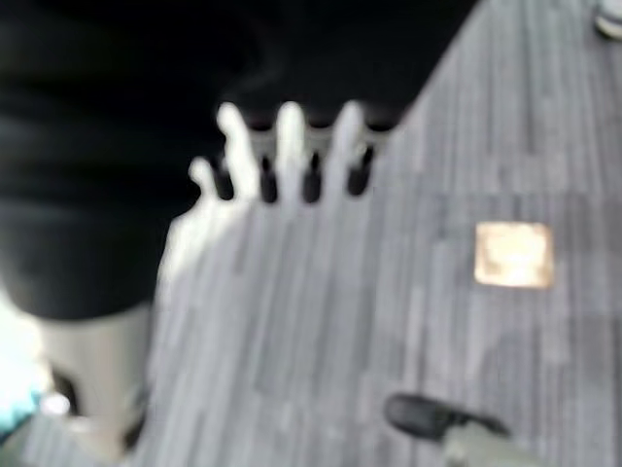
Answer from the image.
Work out how far the surface at (429, 178) is from the camera's viewpoint. In inches, please. Just the number.
25
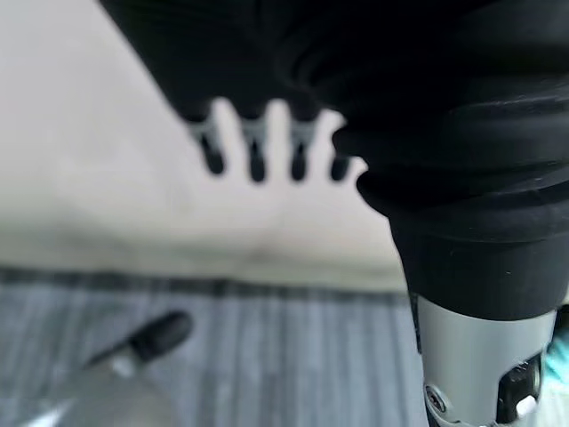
Work out how far the surface at (352, 101) is from the camera's viewpoint. In inches, please. Just the number.
3
